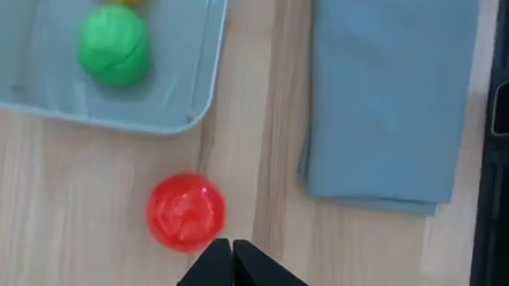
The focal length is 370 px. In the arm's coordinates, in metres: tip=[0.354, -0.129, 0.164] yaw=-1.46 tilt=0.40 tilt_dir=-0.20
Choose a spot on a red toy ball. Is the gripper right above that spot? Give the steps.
Red toy ball: pixel (187, 206)
Where the gripper would land: (192, 231)
Error right in the image ~ -0.003 m
Error up in the image ~ 0.015 m
Image right, in the arm's axes = (cos(yaw), sin(yaw)) = (cos(-1.46), sin(-1.46)) = (0.111, -0.994)
Image up, in the arm's axes = (-sin(yaw), cos(yaw)) = (0.994, 0.111)
Move = error right * image right + error up * image up = -0.003 * (0.111, -0.994) + 0.015 * (0.994, 0.111) = (0.015, 0.005) m
New position = tip + move = (0.354, -0.129) + (0.015, 0.005) = (0.369, -0.124) m
Distance to move = sqrt(0.015**2 + 0.005**2) = 0.016 m
Lined up (within 0.02 m)? 0.016 < 0.02, so yes
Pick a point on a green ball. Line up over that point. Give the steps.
Green ball: pixel (114, 52)
Where the gripper would land: (192, 231)
Error right in the image ~ -0.048 m
Error up in the image ~ 0.111 m
Image right, in the arm's axes = (cos(yaw), sin(yaw)) = (cos(-1.46), sin(-1.46)) = (0.111, -0.994)
Image up, in the arm's axes = (-sin(yaw), cos(yaw)) = (0.994, 0.111)
Move = error right * image right + error up * image up = -0.048 * (0.111, -0.994) + 0.111 * (0.994, 0.111) = (0.105, 0.060) m
New position = tip + move = (0.354, -0.129) + (0.105, 0.060) = (0.459, -0.069) m
Distance to move = sqrt(0.105**2 + 0.060**2) = 0.121 m
Already lined up (within 0.02 m)? 0.121 >= 0.02, so no
